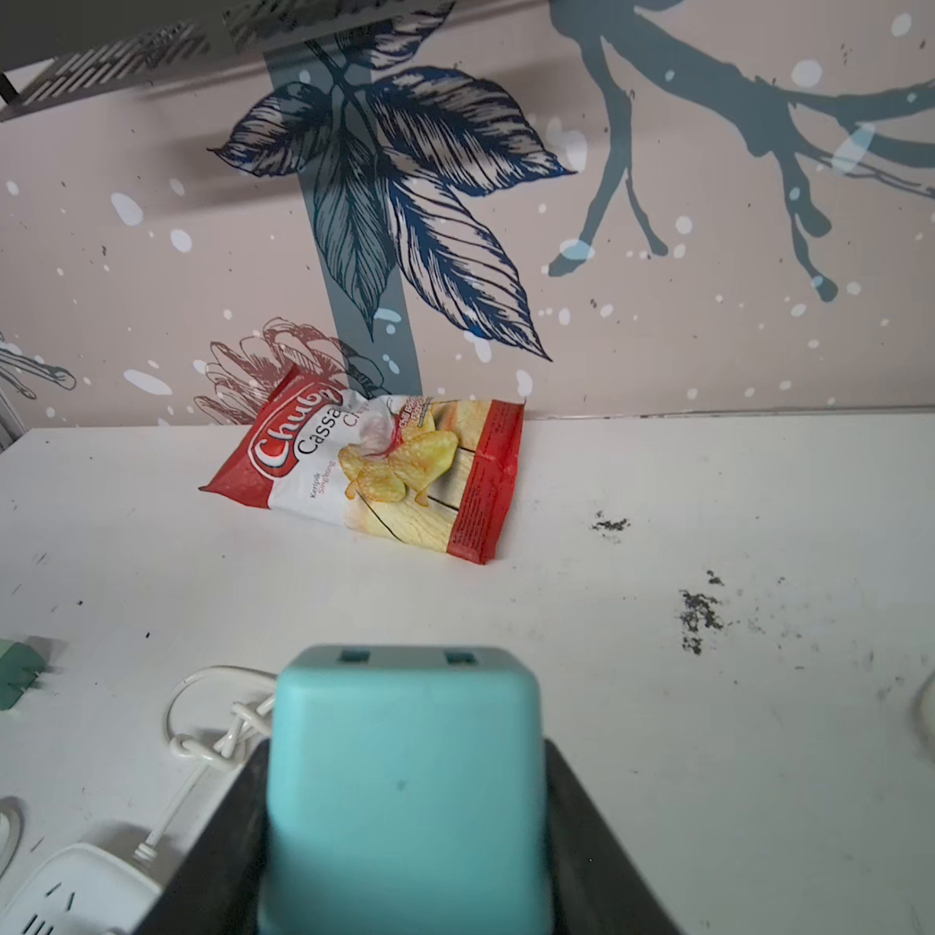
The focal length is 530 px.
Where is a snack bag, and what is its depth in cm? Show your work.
Location: (401, 469)
Edges: (254, 422), (513, 487)
Apparent span = sqrt((513 - 254)^2 + (487 - 422)^2) = 267 px
Physical span: about 25.7 cm
Distance from the camera = focal length * physical span / apparent span = 530 * 25.7 / 267 = 51.0 cm
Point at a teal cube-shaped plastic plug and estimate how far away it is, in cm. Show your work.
Location: (406, 754)
Edges: (267, 794), (545, 794)
Apparent span = 545 - 267 = 278 px
Physical span: about 3.9 cm
Distance from the camera = focal length * physical span / apparent span = 530 * 3.9 / 278 = 7.4 cm
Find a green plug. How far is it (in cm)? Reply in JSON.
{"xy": [3, 669], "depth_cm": 39.7}
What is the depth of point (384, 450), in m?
0.496
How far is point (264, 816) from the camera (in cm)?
7.6
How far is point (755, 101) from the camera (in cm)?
39.2
